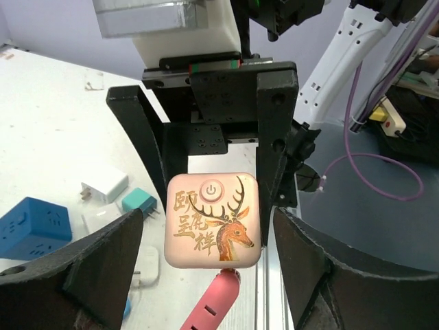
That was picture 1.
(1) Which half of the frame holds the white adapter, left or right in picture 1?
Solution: Left.
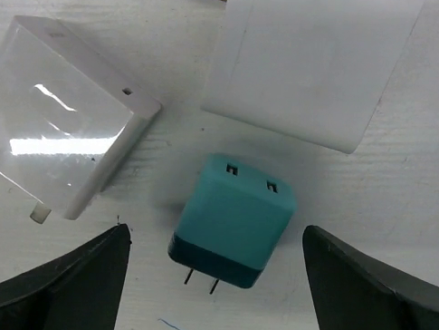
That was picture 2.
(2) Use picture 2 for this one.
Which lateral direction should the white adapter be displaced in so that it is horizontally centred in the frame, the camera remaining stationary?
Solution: Right.
